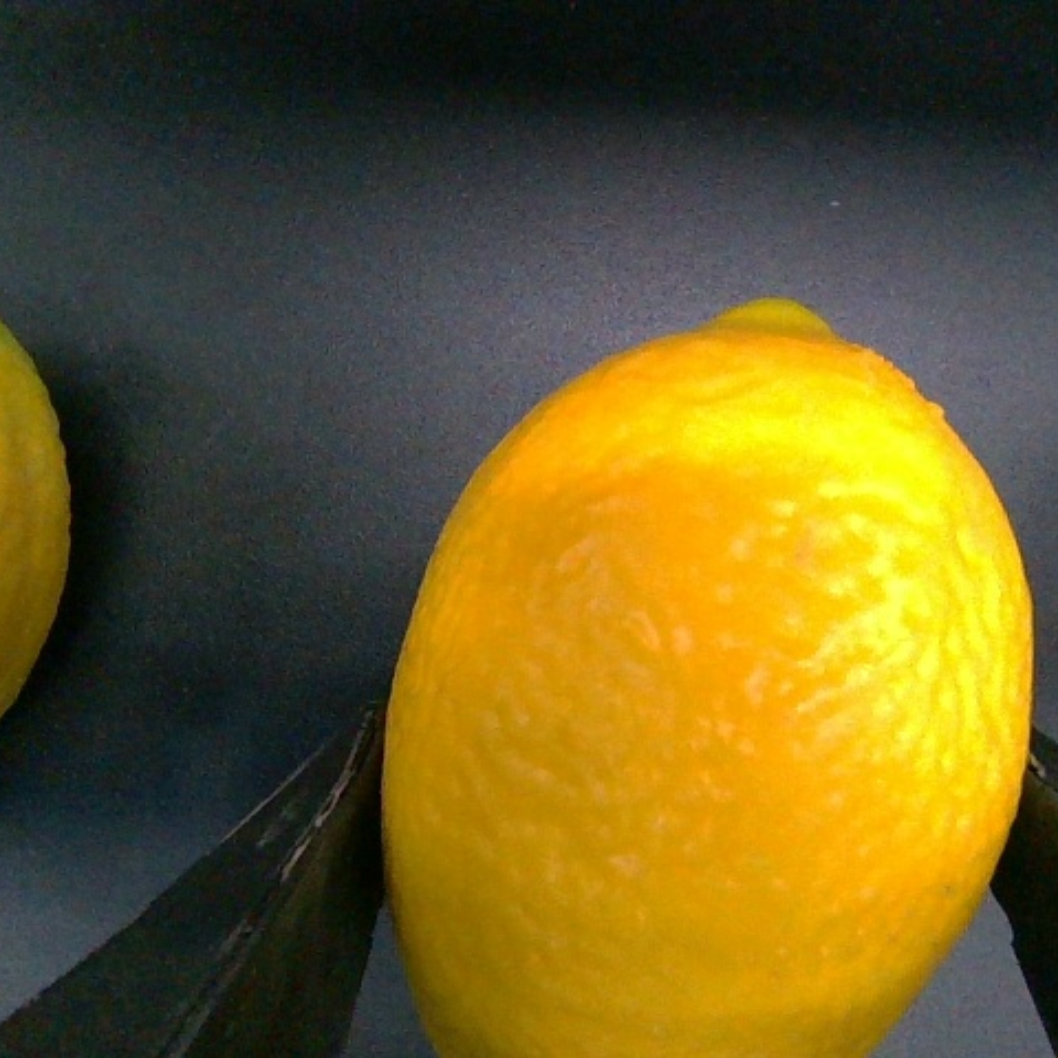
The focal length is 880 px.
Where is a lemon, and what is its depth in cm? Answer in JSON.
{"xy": [710, 684], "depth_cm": 6.4}
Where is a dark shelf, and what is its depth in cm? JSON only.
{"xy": [558, 201], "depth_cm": 13.4}
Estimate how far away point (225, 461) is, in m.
0.132
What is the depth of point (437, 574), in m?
0.079
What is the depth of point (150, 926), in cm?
6.5
